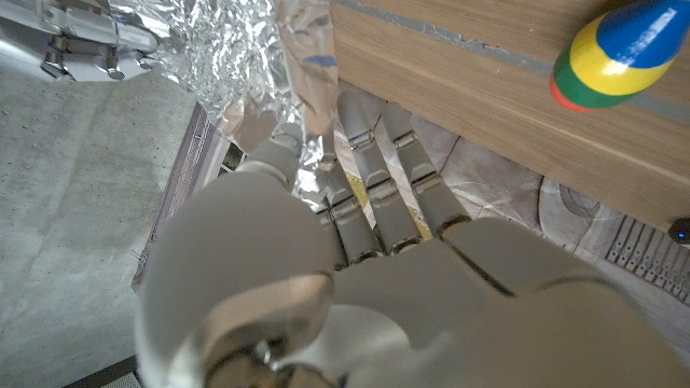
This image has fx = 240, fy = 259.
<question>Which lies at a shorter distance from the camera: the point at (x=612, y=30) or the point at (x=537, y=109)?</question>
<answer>the point at (x=612, y=30)</answer>
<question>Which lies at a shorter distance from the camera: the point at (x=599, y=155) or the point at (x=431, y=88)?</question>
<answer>the point at (x=599, y=155)</answer>
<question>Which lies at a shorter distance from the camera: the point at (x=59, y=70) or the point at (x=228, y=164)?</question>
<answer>the point at (x=59, y=70)</answer>
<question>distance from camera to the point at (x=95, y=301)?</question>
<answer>0.985 meters</answer>
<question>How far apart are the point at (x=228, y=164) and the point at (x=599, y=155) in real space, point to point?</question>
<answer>0.842 meters</answer>
